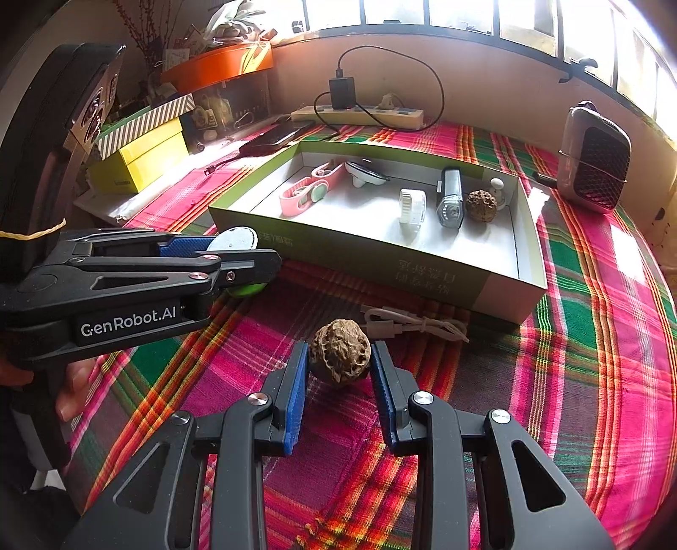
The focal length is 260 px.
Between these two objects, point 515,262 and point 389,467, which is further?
point 515,262

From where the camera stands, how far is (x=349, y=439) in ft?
0.351

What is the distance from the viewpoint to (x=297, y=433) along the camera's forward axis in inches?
3.03

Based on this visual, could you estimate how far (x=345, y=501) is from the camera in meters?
0.087

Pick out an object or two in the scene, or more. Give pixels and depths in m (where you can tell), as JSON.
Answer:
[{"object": "small white knob", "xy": [497, 186], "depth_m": 0.185}, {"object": "white cable", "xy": [417, 323]}, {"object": "walnut", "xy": [339, 358], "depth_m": 0.103}]

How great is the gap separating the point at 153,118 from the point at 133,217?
20.7 centimetres

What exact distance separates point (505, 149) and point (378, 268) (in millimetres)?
389

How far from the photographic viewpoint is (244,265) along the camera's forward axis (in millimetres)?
121

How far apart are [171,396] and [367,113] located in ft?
1.580

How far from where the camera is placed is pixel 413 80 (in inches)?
15.59

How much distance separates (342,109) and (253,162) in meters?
0.227

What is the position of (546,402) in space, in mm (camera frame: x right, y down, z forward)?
(118, 66, 99)

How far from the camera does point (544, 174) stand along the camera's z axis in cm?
27.7

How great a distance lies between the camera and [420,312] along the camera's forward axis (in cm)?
14.9

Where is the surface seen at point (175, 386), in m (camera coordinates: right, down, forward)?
(-0.099, 0.063, 0.129)

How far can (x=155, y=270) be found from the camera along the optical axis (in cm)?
8.2

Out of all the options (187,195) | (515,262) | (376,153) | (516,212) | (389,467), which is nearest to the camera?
(389,467)

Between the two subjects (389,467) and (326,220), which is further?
(326,220)
